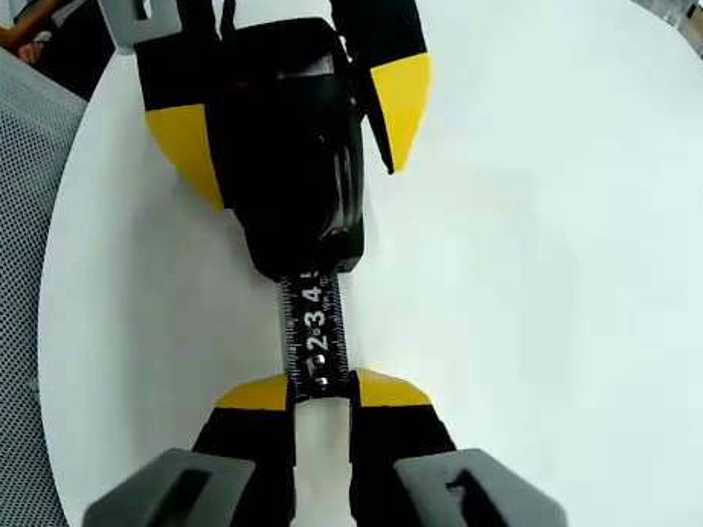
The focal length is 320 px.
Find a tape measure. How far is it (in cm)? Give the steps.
Location: (316, 361)
Opposite edges: (285, 338), (344, 331)
Apparent size = √((344 − 285)² + (338 − 331)²) = 59 px
True size ≈ 2.3 cm
Distance = focal length × true size / apparent size = 320 × 2.3 / 59 = 12.5 cm
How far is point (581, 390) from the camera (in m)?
0.109
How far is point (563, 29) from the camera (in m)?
0.220
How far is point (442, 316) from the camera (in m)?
0.131
